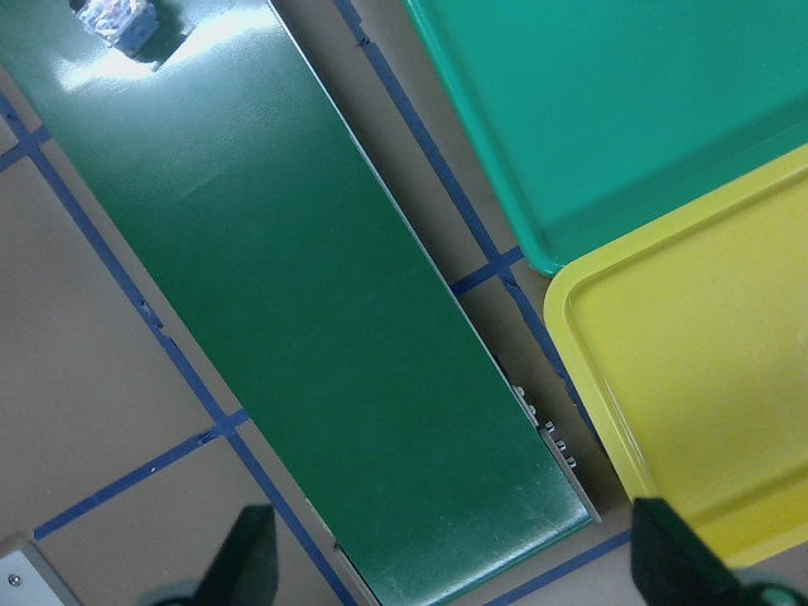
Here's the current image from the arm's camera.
[request] Is the yellow tray at column 677, row 322 within 16 cm of the gripper's fingertips in a straight line? Reply YES or NO.
[reply] NO.
[request] Which direction, right or left, gets the yellow tray at column 677, row 322 over to the green tray at column 220, row 158?
[reply] Left.
[request] The green tray at column 220, row 158 stays where it is. Does the yellow tray at column 677, row 322 need to move up or down in the image to get there?
[reply] Up.
